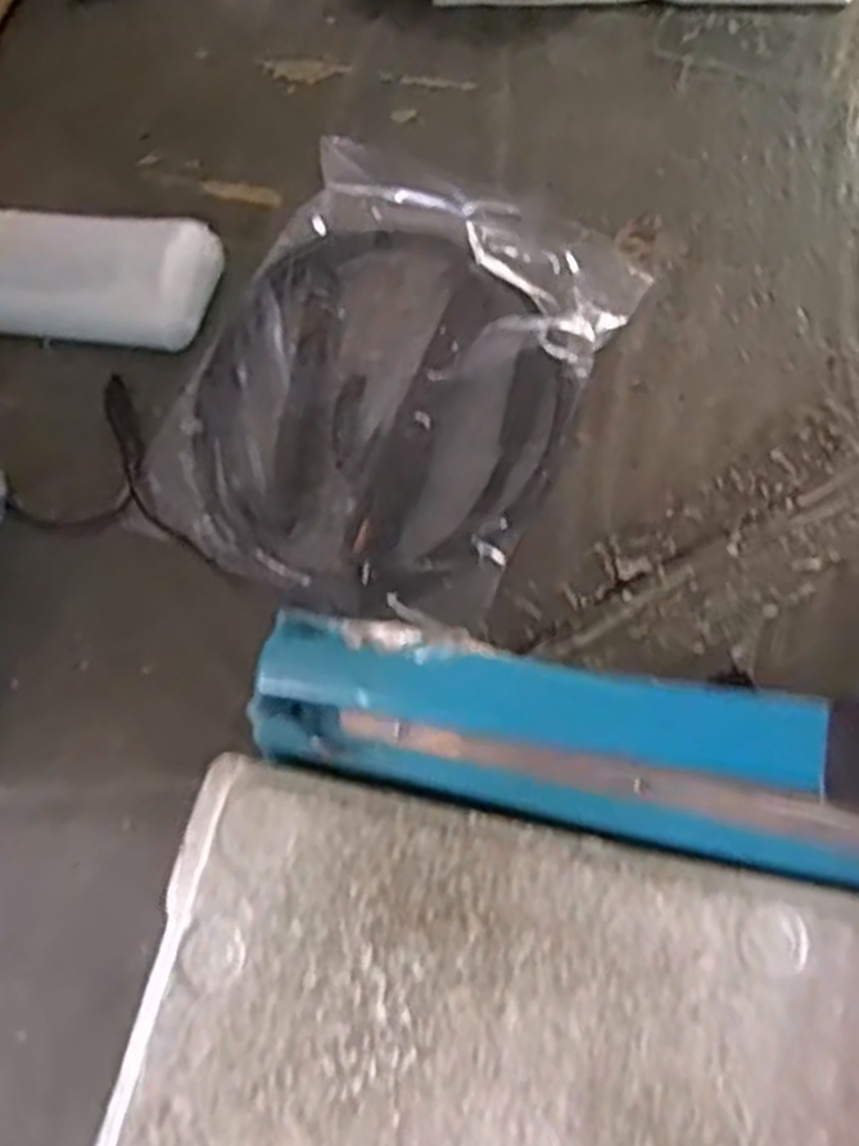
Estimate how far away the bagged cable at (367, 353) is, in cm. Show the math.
Endpoints: (488, 191), (284, 602)
Physical size ≈ 28.4 cm
Apparent size = √((488 - 284)² + (602 - 191)²) = 459 px
Focal length ≈ 1010 px
Depth = focal length × physical size / apparent size = 1010 × 28.4 / 459 = 62.5 cm
